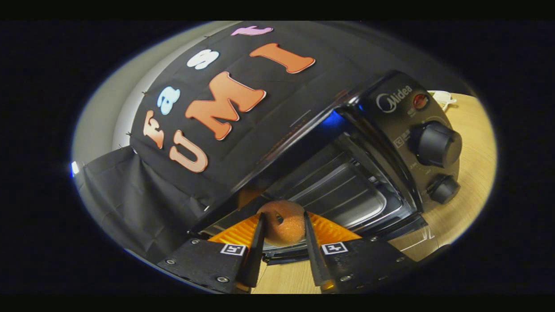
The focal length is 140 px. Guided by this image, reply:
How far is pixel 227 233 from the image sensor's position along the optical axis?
3.77 inches

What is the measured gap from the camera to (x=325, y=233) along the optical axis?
91 millimetres

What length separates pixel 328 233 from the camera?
91mm

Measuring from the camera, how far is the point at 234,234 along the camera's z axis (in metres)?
0.096

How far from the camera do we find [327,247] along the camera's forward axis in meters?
0.067
